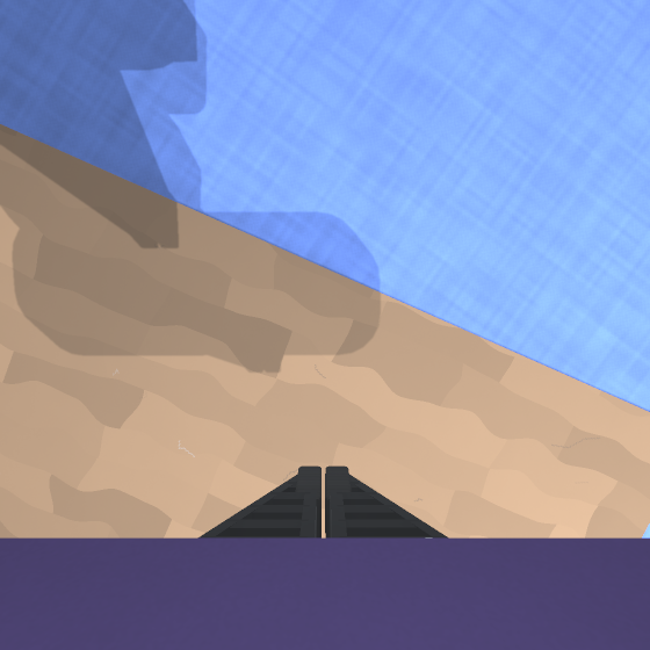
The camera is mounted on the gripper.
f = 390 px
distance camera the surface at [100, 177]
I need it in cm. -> 17.3 centimetres.
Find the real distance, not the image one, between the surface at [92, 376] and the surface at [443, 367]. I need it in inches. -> 6.5 inches.
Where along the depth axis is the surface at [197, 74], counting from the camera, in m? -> 0.171 metres.
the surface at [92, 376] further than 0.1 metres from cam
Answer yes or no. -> Yes.
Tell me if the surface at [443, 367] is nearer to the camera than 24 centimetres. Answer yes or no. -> Yes.
